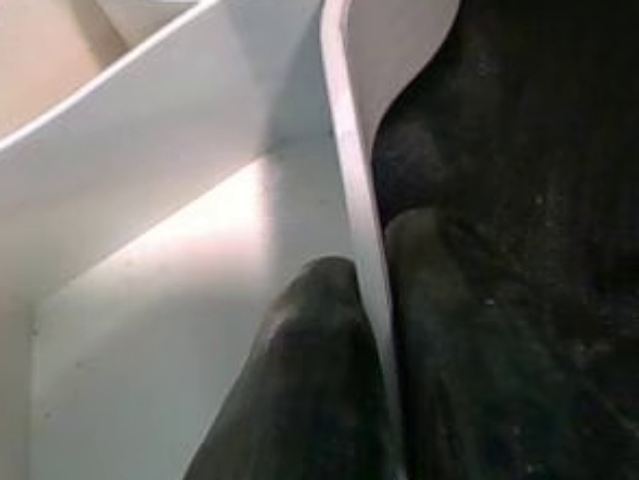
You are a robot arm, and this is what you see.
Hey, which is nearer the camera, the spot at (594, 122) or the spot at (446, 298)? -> spot at (446, 298)
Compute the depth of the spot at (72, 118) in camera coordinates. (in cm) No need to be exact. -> 12
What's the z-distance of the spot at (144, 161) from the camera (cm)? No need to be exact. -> 14
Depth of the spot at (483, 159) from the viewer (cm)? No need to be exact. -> 13
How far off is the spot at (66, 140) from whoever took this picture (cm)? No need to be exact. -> 12
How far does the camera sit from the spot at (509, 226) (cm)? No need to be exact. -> 13
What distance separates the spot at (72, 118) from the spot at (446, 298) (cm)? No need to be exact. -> 7
